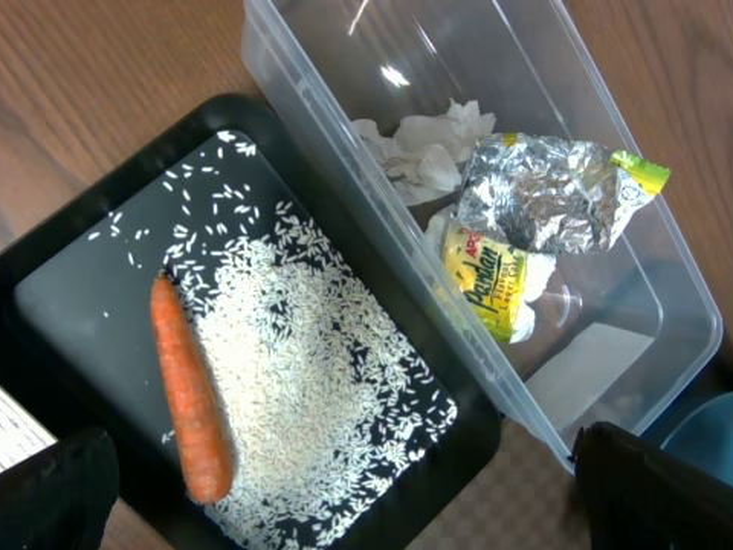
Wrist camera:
| the point at column 555, row 488 distance from viewpoint | 38.5 centimeters. |
| camera depth of the point at column 377, row 185 | 22.3 centimeters. |
| measured depth of the point at column 145, row 52 | 27.3 centimeters. |
| camera-nearest of the point at column 723, row 77 and the point at column 187, row 488 | The point at column 187, row 488. |
| the point at column 261, row 121 camera distance | 28.6 centimeters. |
